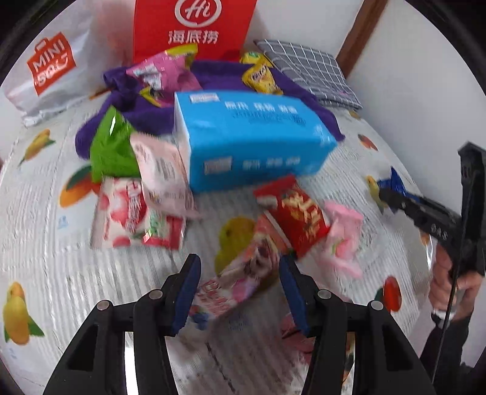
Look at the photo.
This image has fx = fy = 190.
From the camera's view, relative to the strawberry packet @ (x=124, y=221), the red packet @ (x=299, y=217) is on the right.
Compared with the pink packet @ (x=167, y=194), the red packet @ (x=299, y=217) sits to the right in the photo.
